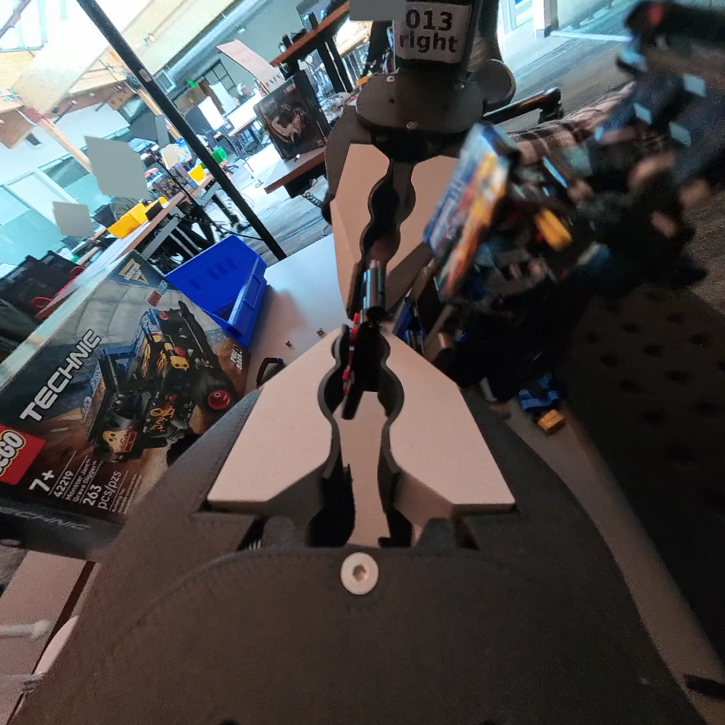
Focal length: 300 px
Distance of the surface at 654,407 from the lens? 17.1 centimetres
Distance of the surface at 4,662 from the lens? 31.2 centimetres
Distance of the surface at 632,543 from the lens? 15.8 centimetres
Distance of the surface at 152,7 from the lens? 426.4 centimetres
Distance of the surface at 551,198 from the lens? 8.4 centimetres
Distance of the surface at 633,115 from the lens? 7.8 centimetres
